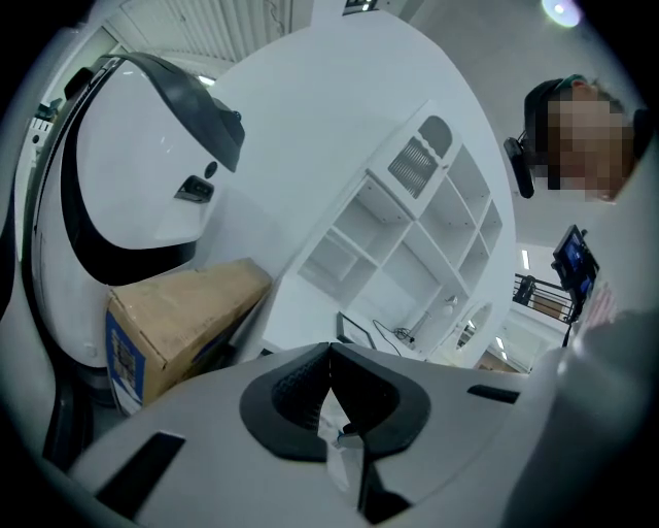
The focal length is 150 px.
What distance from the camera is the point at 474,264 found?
0.820 metres

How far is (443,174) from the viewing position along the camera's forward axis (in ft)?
1.845

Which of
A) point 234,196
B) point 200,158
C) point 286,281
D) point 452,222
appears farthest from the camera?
point 452,222

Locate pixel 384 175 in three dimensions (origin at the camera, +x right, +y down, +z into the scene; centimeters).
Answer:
(21.1, -34.1, 52.2)

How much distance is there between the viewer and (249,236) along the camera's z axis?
0.704 metres

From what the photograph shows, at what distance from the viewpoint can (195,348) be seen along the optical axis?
0.203m

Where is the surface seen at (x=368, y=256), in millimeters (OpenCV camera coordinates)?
(154, -37, 595)

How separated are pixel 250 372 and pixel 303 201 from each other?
753 millimetres

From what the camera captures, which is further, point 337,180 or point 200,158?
point 337,180

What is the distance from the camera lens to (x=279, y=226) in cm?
72.1

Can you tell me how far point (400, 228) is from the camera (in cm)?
63.3

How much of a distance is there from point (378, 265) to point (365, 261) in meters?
0.120

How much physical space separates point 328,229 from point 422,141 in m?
0.586

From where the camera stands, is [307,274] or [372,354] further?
[307,274]

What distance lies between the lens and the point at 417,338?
0.897 meters

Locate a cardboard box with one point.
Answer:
[174, 320]

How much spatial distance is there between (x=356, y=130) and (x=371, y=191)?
1.418 ft

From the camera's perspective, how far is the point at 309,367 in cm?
7.9
